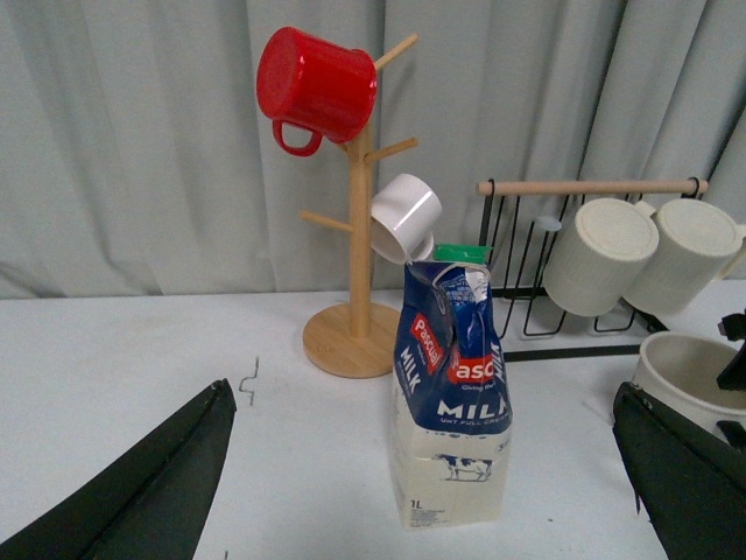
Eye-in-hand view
(1) The gripper tips — how far from the cup at (317, 86)? (in m) Number only.
Solution: 0.290
